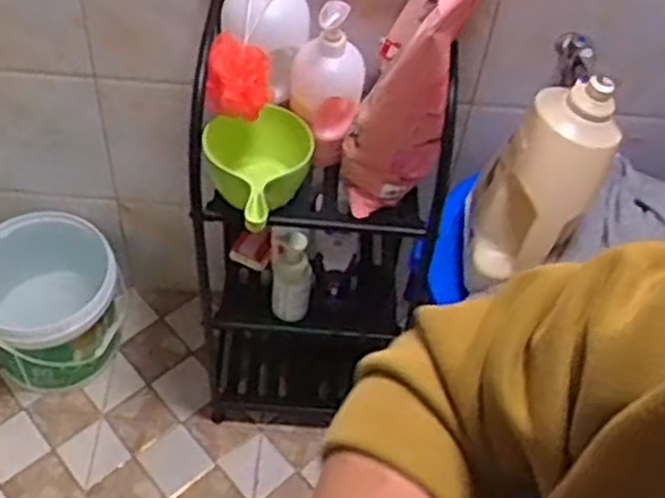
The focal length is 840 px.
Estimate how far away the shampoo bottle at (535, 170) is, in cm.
110.1
